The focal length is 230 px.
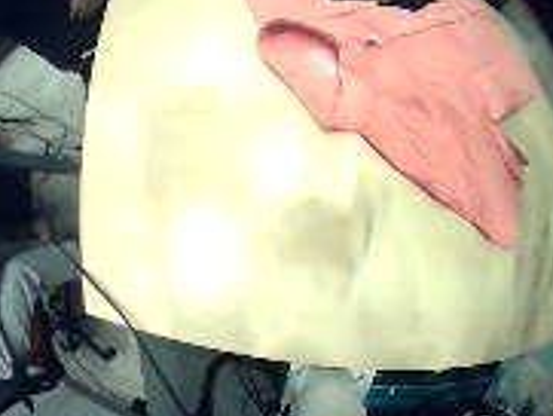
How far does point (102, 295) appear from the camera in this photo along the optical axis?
0.913ft

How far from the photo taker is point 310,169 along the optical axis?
284 millimetres

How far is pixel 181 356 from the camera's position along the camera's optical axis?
0.433m

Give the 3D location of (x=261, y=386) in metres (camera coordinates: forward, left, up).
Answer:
(0.420, 0.006, -0.391)

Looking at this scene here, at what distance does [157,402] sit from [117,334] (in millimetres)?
898

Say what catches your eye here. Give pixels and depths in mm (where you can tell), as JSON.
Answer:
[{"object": "table", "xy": [255, 240], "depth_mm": 282}, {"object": "shirt", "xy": [407, 71]}]

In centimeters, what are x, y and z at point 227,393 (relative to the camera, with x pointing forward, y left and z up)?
(42.6, 8.4, -43.5)

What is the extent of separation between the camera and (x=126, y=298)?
0.929ft

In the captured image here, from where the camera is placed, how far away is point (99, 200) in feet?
0.962

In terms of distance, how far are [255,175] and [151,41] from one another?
0.296 meters

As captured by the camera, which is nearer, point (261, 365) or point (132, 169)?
point (132, 169)

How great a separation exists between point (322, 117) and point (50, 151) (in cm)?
184.8

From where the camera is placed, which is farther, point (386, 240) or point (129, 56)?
point (129, 56)

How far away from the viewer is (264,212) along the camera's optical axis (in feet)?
0.930

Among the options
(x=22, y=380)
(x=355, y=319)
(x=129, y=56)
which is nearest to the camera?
(x=355, y=319)

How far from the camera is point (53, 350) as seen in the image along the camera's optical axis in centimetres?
60.3

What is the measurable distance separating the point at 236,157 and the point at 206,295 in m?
0.186

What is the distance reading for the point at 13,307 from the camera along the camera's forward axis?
423mm
